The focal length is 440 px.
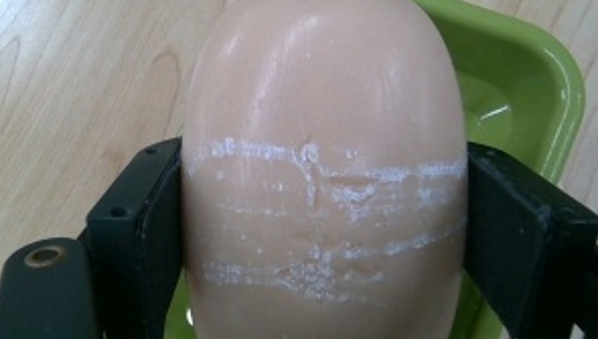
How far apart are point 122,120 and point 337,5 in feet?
0.37

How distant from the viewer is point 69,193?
158 millimetres

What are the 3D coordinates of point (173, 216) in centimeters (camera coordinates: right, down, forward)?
(-2.3, 0.9, 8.1)

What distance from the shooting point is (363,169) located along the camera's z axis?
0.07m

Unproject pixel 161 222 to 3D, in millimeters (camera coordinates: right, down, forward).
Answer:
(-24, 9, 74)

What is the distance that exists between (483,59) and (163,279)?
4.17 inches

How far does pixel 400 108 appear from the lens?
0.242 feet

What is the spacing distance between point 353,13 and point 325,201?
0.03m

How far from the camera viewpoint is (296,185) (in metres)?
0.07

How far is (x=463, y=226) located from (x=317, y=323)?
0.03 m

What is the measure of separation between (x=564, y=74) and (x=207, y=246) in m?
0.10

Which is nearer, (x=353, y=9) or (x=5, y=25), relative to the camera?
(x=353, y=9)

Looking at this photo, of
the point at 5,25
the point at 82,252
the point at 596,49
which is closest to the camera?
the point at 82,252

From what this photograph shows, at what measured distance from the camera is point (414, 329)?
78mm

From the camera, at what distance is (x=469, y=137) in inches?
5.62

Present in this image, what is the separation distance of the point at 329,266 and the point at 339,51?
36mm

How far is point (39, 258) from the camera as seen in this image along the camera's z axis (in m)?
0.07

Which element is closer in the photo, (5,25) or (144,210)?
(144,210)

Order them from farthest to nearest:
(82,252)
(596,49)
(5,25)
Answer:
(5,25) → (596,49) → (82,252)

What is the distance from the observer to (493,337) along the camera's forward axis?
0.10 m

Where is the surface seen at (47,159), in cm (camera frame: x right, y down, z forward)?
(-9.6, -0.4, 16.1)

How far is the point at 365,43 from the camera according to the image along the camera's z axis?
7.6 centimetres
